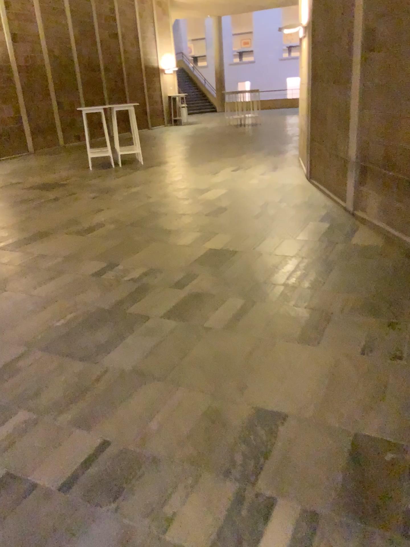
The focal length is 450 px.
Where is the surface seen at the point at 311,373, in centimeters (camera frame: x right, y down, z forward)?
(56, 56, 236)

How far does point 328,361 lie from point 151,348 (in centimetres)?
102

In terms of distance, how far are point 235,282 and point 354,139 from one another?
227 cm

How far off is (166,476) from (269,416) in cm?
55

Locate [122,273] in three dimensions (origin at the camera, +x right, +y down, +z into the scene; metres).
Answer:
(-0.70, 0.05, 3.83)

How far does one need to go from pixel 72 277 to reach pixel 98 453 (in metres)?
2.13

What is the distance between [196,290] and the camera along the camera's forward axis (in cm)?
342

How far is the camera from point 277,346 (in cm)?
264

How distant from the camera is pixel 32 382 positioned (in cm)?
243

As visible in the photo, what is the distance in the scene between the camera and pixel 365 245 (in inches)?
160

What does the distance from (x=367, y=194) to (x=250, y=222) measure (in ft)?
4.00

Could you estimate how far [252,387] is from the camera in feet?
7.50

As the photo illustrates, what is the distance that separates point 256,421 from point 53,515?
905 millimetres

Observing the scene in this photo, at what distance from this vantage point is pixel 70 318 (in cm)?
312

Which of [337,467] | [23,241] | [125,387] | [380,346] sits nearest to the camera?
[337,467]

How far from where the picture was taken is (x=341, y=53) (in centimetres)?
488

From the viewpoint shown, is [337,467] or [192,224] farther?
[192,224]

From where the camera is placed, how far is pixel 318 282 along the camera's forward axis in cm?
343

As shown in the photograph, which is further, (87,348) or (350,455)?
(87,348)

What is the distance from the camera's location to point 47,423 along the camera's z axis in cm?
212

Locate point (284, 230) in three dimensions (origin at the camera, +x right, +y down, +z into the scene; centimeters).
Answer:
(81, -37, 457)

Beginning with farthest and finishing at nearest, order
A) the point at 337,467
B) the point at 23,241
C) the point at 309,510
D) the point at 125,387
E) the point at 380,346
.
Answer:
1. the point at 23,241
2. the point at 380,346
3. the point at 125,387
4. the point at 337,467
5. the point at 309,510

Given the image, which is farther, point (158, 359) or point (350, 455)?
point (158, 359)
